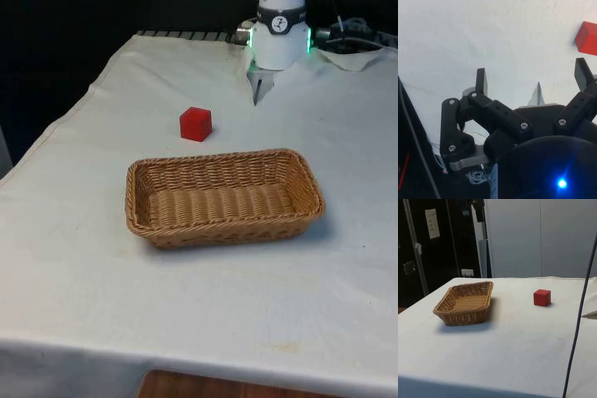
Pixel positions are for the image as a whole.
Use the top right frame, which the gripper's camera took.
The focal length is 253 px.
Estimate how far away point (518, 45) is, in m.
0.615
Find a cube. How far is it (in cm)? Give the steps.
Location: (591, 38)
Edge pixels: (588, 53), (595, 23)
Size in the image = √((595 - 588)² + (53 - 23)²) = 31 px
Real size ≈ 6.8 cm
Depth = focal length · real size / size in the image = 253 · 6.8 / 31 = 55.5 cm
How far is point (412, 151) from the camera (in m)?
1.204
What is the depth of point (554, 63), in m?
0.653
